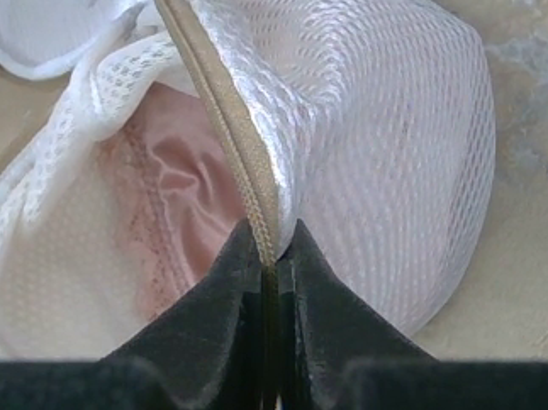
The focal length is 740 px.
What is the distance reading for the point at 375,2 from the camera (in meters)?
0.184

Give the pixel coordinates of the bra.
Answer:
(178, 193)

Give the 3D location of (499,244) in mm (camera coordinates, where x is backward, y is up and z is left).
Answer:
(-273, -14, -84)

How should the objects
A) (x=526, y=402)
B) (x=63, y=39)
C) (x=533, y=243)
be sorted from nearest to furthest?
1. (x=526, y=402)
2. (x=533, y=243)
3. (x=63, y=39)

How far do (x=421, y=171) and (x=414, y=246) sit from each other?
0.020m

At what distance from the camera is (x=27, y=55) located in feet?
1.041

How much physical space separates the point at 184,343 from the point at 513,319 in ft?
0.692

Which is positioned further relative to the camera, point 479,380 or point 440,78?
point 440,78

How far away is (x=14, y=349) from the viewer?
183 mm

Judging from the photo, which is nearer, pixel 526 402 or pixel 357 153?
pixel 526 402

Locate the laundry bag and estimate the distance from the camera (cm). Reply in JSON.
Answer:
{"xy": [362, 129], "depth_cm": 17.2}

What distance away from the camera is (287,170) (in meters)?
0.125

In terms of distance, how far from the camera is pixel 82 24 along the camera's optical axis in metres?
0.304

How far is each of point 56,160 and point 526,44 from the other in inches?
7.17

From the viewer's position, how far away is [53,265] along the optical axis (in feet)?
0.618

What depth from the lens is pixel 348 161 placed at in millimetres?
168

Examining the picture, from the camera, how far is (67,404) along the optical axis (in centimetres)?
3.3

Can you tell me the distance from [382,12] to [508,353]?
0.482ft

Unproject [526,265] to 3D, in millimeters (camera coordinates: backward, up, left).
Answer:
(-269, -22, -92)
